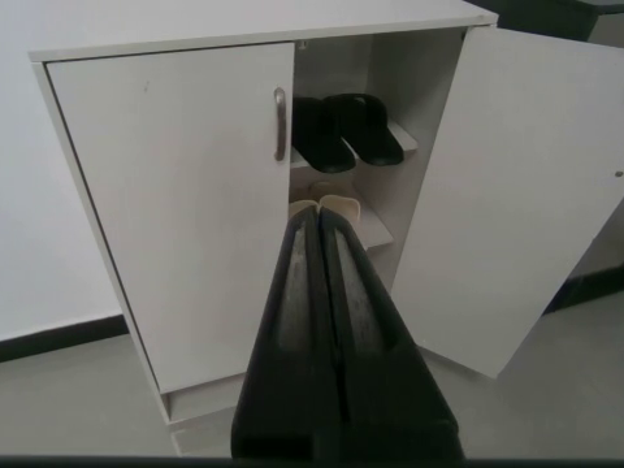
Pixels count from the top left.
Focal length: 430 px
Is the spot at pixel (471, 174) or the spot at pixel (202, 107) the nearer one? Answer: The spot at pixel (202, 107).
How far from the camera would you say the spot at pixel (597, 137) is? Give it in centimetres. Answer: 49cm.
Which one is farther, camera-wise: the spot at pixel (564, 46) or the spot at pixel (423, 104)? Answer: The spot at pixel (423, 104).
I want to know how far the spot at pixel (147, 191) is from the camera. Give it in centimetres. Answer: 45cm.
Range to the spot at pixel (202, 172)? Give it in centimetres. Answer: 46cm.
